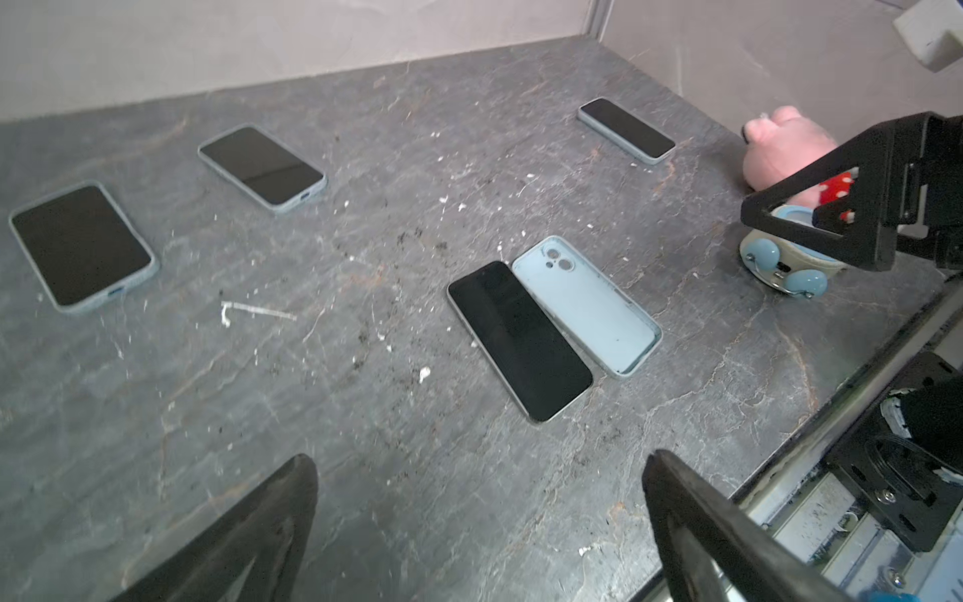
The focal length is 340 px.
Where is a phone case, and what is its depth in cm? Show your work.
Pixel: (613, 329)
Edge pixels: (530, 249), (644, 359)
Size in the image = √((644 − 530)² + (359 − 249)²) = 158 px
True size ≈ 15.4 cm
Depth = focal length × true size ÷ size in the image = 340 × 15.4 ÷ 158 = 33.1 cm
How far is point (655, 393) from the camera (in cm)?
29.9
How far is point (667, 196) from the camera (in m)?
0.453
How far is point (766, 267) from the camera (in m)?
0.358
